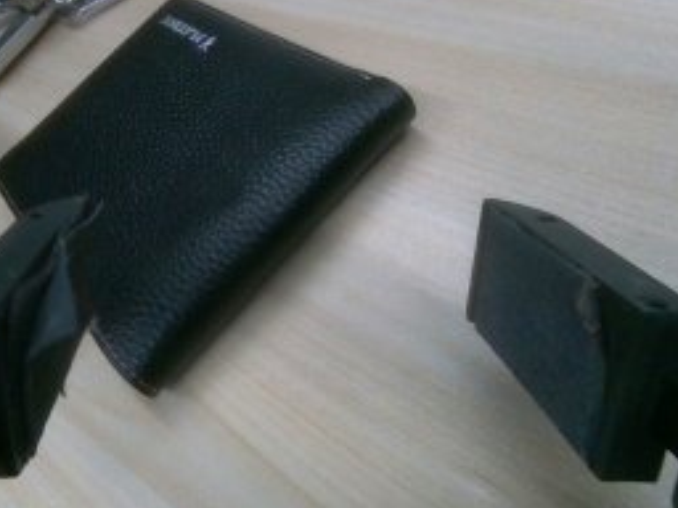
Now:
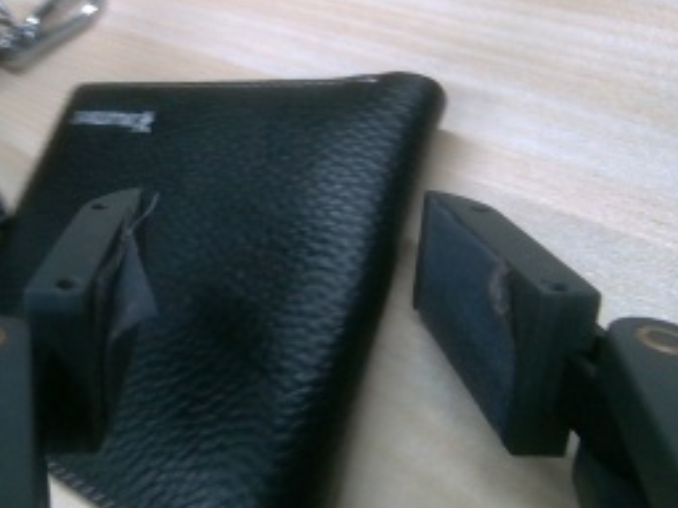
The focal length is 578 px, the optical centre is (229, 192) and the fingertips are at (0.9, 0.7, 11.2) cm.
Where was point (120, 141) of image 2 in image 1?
[185, 52]
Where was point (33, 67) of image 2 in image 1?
[91, 22]
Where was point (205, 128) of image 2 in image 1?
[242, 65]
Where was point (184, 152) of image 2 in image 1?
[220, 78]
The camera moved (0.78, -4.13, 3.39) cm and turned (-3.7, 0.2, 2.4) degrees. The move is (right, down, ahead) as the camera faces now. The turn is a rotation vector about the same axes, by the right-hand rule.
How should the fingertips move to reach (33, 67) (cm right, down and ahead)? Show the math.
In image 1: (91, 22)
Lens distortion: small
With the camera's turn undone = (91, 22) rotated by (3.7, -0.2, -2.4) degrees = (78, -13)
Disparity in y = -13 - 67 = -80 px
Pixels from centre = -13 - 192 = -205 px
Depth = (focal length * move down - pixels from centre * move ahead) / disparity = (578 * (-4.13) - (-205) * 3.39) / (-80) = (-2387.14 - (-694.95)) / (-80) = -1692.19 / (-80) = 21.2 cm
Right of the camera = (x - centre x) * depth / focal length = (33 - 229) * 21.2 / 578 = -7.2 cm
Down from the camera = (y - centre y) * depth / focal length = (67 - 192) * 21.2 / 578 = -4.6 cm
From the fingertips = (right, down, depth) - fingertips = (-7.2, -4.6, 21.2) - (0.9, 0.7, 11.2) = (-8.1, -5.3, 10.0) cm
Between the fingers? no
